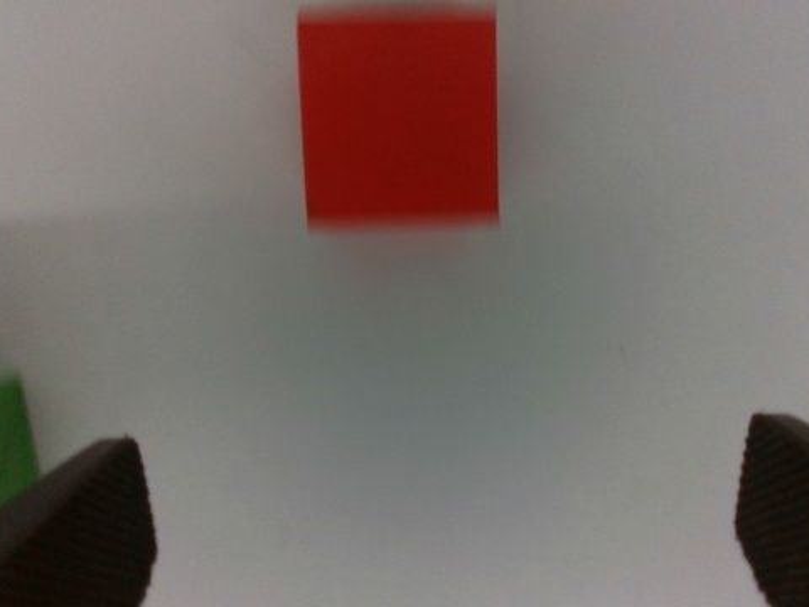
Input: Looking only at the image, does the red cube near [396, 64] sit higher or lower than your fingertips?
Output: In the image, the red cube near [396, 64] appears higher than the fingertips.
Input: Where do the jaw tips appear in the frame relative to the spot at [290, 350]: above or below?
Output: In the frame, the jaw tips are below the spot at [290, 350].
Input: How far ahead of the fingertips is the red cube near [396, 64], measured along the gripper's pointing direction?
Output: Close to 3.7 inches.
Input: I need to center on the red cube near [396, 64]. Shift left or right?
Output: For the red cube near [396, 64], it's left.
